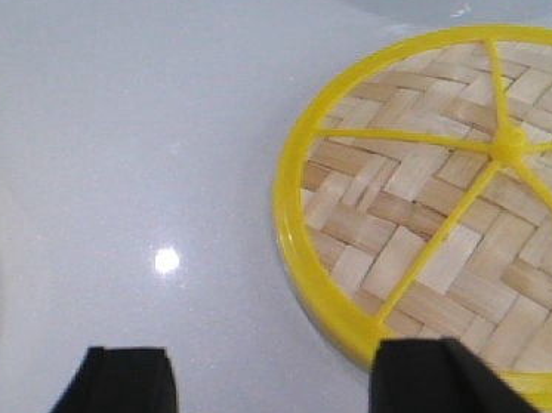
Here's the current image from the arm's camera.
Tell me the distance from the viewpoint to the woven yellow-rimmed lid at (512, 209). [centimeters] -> 32.8 centimeters.
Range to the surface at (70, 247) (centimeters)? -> 38.3 centimeters.
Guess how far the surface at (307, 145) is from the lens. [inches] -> 15.0 inches.
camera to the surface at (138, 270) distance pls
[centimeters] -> 37.2 centimeters.
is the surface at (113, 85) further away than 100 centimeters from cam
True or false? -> False.
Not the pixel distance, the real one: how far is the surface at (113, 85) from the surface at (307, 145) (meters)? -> 0.143 meters.
